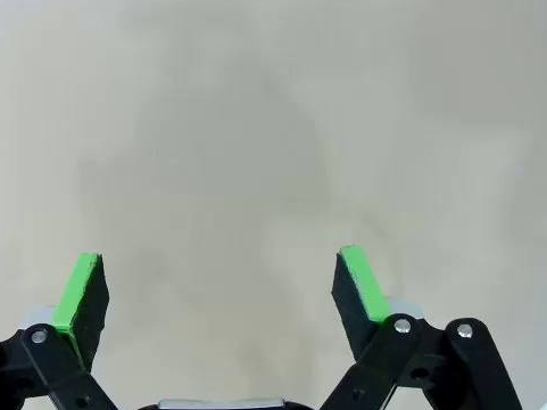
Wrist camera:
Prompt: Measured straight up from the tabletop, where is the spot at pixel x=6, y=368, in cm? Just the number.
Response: 16.9

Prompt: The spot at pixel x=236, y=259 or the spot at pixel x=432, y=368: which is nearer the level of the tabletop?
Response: spot at pixel x=236, y=259

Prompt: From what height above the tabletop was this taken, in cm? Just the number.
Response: 25.4

